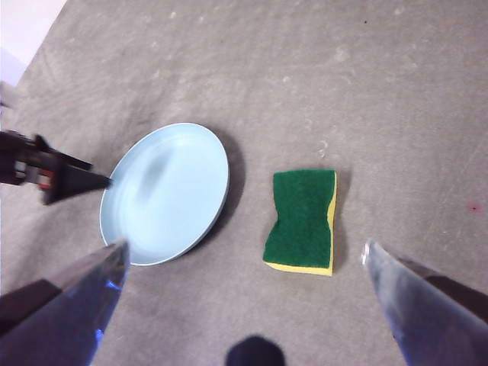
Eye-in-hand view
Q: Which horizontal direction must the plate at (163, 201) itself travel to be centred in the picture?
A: Right
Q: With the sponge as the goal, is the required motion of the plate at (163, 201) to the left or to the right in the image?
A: Right
